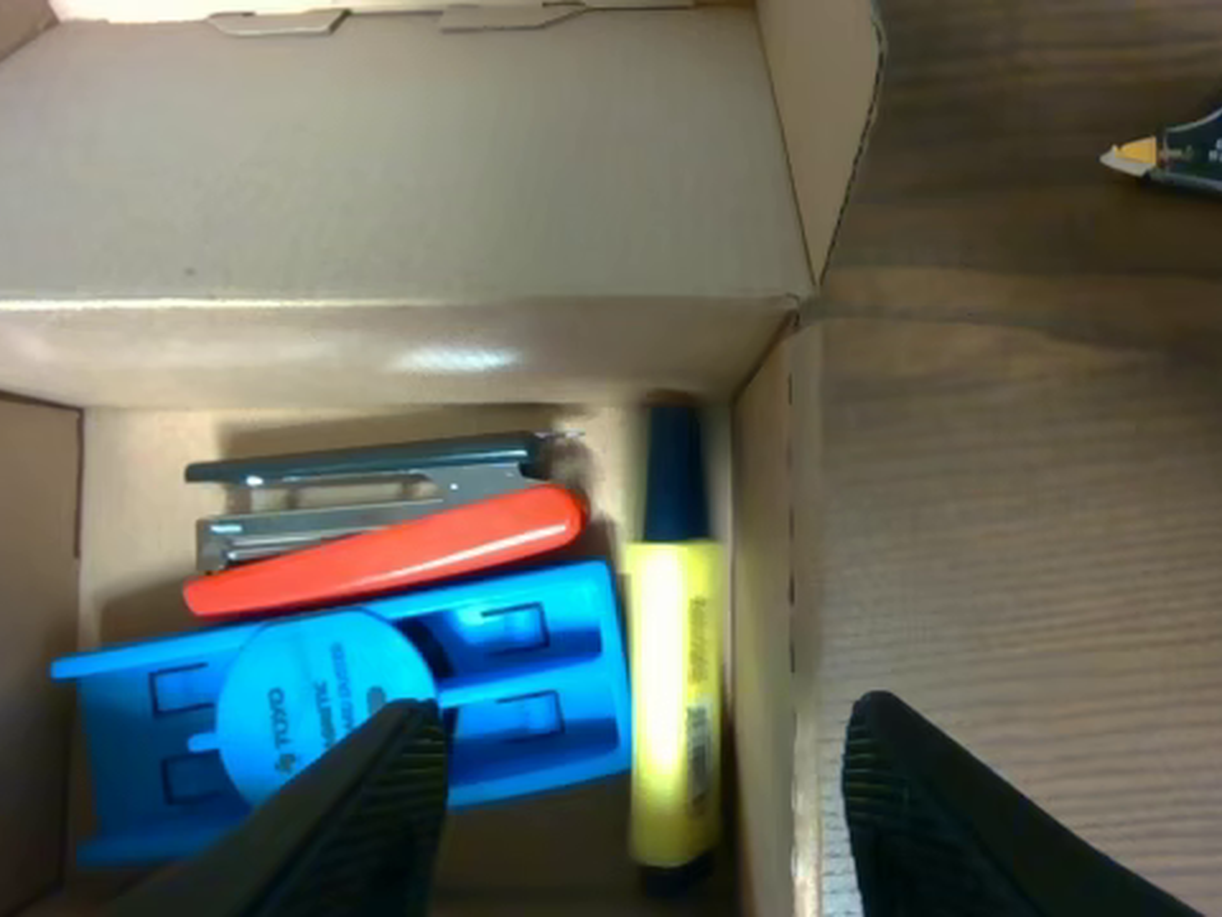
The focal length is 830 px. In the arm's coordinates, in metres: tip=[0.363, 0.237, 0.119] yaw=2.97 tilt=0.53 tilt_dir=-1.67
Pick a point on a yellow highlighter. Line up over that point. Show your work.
Yellow highlighter: at (678, 571)
Spot straight below the gripper: (658, 643)
Error right in the picture ≈ 0.005 m
Error up in the picture ≈ 0.017 m
Picture right, in the arm's axes = (cos(yaw), sin(yaw)) = (cos(2.97), sin(2.97)) = (-0.985, 0.171)
Picture up, in the arm's axes = (-sin(yaw), cos(yaw)) = (-0.171, -0.985)
Move = error right × picture right + error up × picture up = 0.005 × (-0.985, 0.171) + 0.017 × (-0.171, -0.985) = (-0.008, -0.016) m
Goal = tip + move = (0.363, 0.237) + (-0.008, -0.016) = (0.355, 0.221) m
Distance to move = √((-0.008)² + (-0.016)²) = 0.018 m
Lined up before moving (within 0.02 m)? 0.018 < 0.02, so yes
